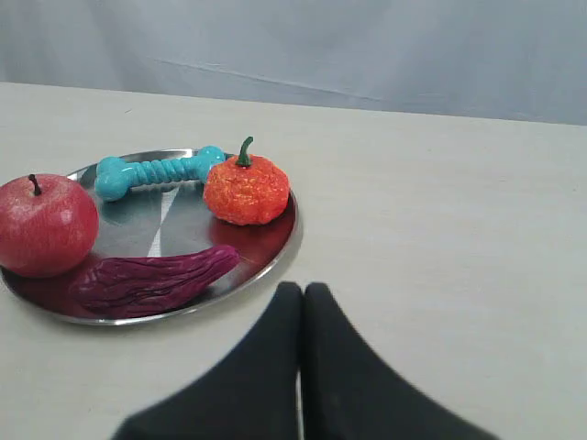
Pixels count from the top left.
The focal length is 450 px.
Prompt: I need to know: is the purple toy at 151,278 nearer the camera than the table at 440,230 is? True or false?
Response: True.

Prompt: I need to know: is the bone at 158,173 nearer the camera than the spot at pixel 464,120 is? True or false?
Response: True.

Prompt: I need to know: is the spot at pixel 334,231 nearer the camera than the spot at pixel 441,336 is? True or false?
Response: False.

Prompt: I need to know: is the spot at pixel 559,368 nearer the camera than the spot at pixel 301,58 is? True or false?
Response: True.

